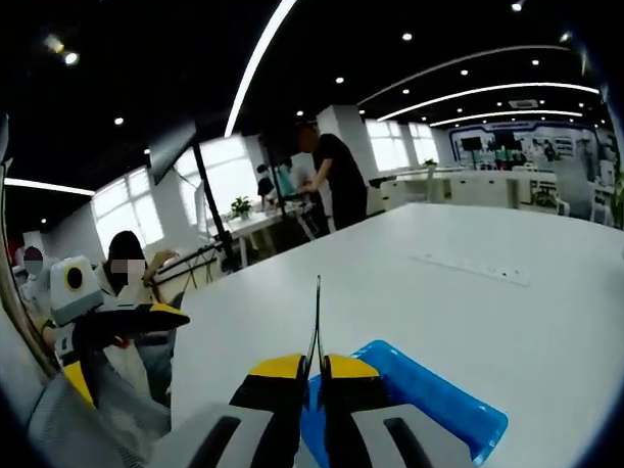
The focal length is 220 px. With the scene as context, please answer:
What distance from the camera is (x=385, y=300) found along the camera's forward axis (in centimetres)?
35.1

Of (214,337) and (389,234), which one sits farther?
(389,234)

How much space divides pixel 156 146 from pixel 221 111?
291.5 cm

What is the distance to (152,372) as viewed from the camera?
1.785 ft

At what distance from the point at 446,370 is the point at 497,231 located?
1.700 ft

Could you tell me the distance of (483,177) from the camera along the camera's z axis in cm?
175.7

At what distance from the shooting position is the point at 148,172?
10.852 ft

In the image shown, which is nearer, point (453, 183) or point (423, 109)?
point (453, 183)

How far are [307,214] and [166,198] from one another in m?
3.043

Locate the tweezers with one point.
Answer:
(317,310)

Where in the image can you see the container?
(432, 396)

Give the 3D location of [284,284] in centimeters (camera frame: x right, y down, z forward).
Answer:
(-7.0, 12.7, 52.9)

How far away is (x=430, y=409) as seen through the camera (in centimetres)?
13.0

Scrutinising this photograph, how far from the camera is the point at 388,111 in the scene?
4.554 m

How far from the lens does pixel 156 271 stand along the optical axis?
0.648 m

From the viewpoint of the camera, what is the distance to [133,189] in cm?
318.8

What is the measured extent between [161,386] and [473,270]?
1.053 m

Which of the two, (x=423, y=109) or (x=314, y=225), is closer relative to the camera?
(x=314, y=225)

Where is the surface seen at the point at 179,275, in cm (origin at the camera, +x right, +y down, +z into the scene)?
(-265.0, 77.9, 366.4)
